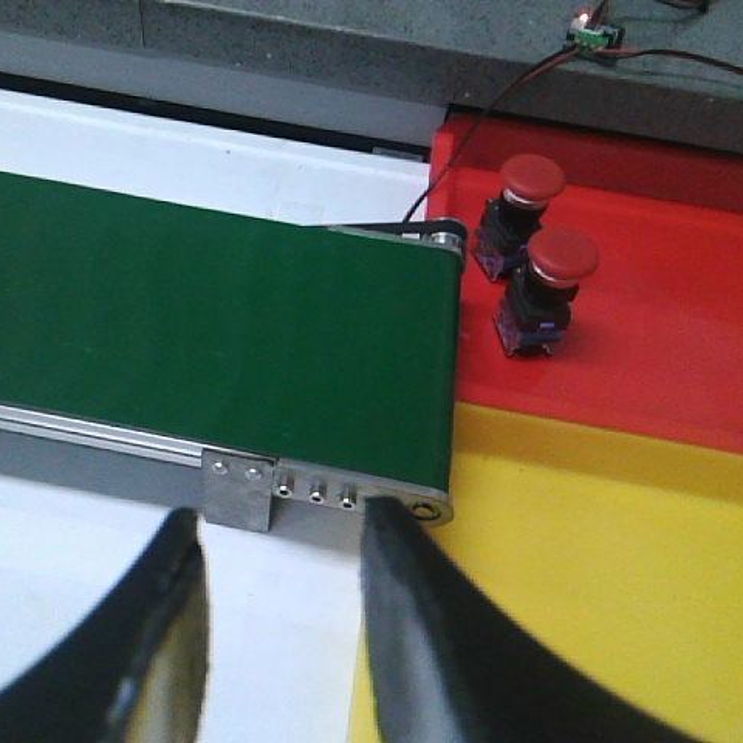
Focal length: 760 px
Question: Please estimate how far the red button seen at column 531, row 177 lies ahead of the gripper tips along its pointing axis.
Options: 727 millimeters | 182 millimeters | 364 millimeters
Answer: 364 millimeters

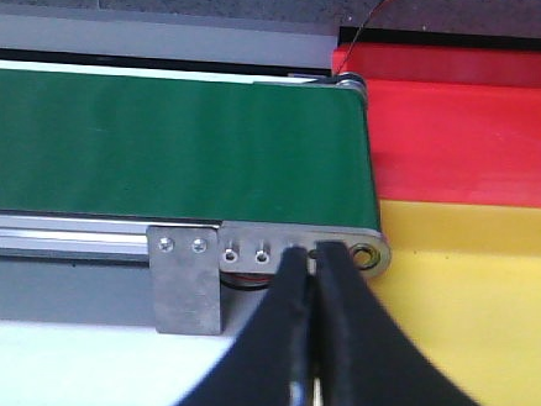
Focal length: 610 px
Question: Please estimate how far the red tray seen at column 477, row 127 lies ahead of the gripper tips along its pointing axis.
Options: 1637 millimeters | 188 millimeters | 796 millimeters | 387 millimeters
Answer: 387 millimeters

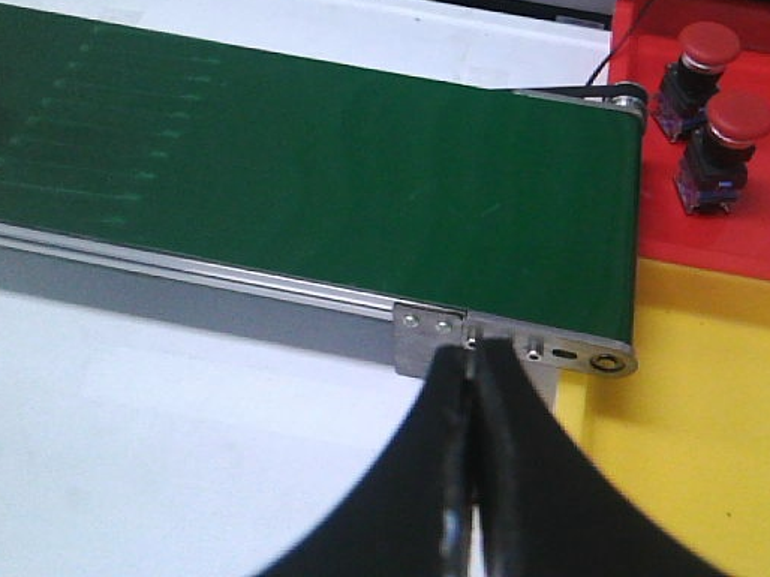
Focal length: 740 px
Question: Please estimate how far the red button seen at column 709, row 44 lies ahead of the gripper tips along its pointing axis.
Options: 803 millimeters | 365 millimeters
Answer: 365 millimeters

